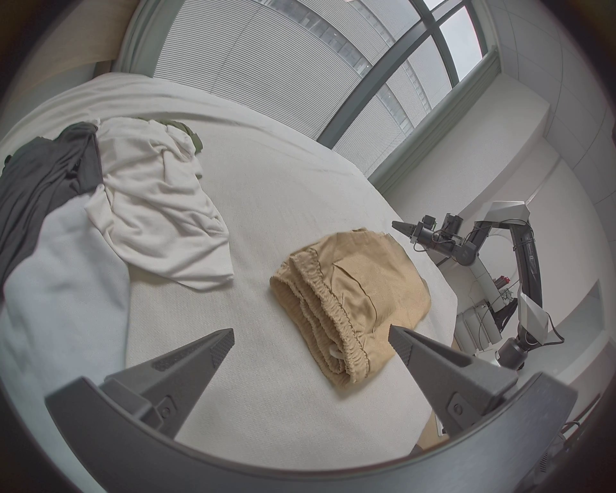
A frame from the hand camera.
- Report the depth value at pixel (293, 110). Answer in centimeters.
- Around 101.0 cm
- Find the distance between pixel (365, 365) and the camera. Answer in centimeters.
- Around 14.2 cm
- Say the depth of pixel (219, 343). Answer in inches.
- Around 2.9 in
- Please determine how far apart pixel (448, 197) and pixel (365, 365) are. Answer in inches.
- Around 81.3 in
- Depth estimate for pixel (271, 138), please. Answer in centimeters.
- Around 52.0 cm
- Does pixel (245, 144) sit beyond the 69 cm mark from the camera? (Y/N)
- N
